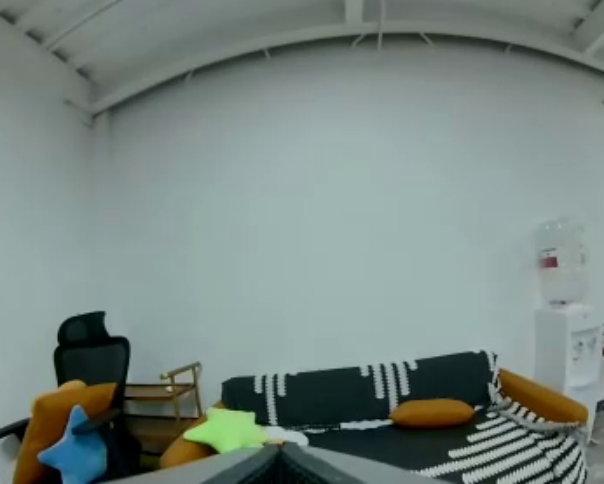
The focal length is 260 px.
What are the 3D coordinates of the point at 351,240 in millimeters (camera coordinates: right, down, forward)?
(267, -14, 1432)

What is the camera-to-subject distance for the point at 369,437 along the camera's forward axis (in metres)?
0.95

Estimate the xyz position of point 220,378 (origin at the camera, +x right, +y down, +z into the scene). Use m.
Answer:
(-0.470, 0.767, 1.321)

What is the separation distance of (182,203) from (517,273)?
2.03m

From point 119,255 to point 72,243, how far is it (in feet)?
1.03

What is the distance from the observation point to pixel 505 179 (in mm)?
1428

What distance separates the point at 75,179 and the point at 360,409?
7.455 feet

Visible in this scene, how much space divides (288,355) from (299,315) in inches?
9.07

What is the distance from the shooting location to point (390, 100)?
5.191 feet

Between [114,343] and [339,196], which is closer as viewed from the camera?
[114,343]

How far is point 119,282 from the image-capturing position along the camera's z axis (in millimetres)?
1495

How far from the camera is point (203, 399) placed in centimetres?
129.6

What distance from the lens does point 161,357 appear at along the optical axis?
54.00 inches

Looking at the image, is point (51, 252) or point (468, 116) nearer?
point (51, 252)

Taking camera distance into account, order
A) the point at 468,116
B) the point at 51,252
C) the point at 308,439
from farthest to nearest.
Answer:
the point at 468,116
the point at 51,252
the point at 308,439

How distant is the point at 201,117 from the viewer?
1681mm

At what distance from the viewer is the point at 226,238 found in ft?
4.90

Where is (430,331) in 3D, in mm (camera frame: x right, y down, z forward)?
(701, 449, 1289)

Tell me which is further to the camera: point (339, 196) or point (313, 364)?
point (339, 196)

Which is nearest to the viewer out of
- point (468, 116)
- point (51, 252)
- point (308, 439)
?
point (308, 439)

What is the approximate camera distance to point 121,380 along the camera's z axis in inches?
36.93

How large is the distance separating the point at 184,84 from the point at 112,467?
2.31 meters

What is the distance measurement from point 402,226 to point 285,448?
4.787 feet
